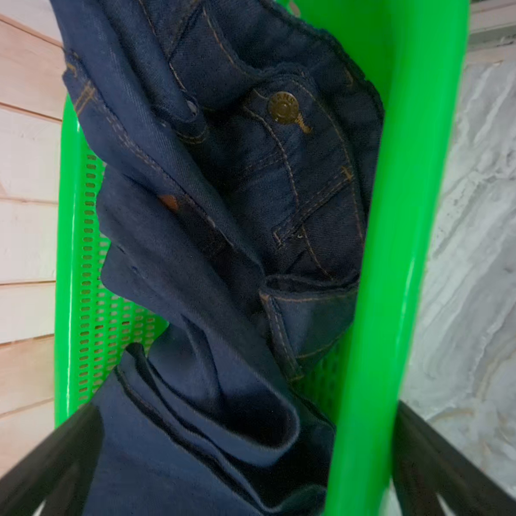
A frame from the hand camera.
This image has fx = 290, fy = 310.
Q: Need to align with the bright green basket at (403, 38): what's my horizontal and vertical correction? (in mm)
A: right by 46 millimetres, up by 101 millimetres
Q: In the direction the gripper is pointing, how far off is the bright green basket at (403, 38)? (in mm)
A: 31 millimetres
